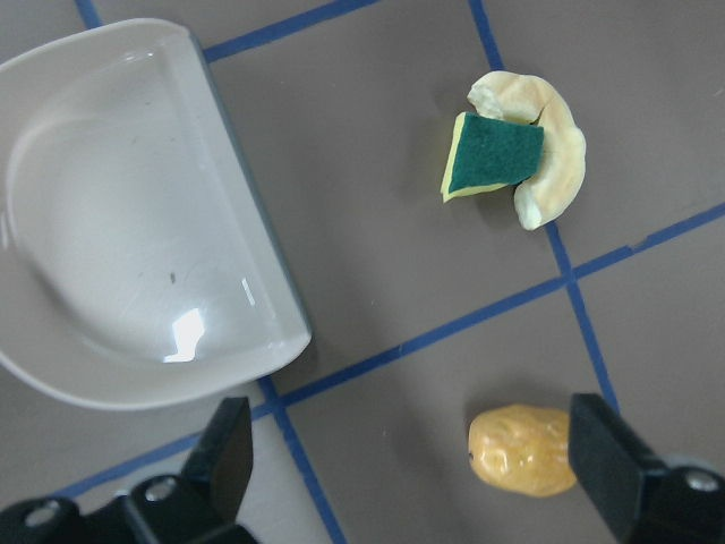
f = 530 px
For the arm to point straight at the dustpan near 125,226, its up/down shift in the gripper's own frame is 1.1 in up.
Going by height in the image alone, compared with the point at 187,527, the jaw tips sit higher.
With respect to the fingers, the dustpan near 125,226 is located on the left.
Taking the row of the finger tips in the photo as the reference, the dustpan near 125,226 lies above it.
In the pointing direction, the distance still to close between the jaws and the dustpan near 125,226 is 7.7 in.
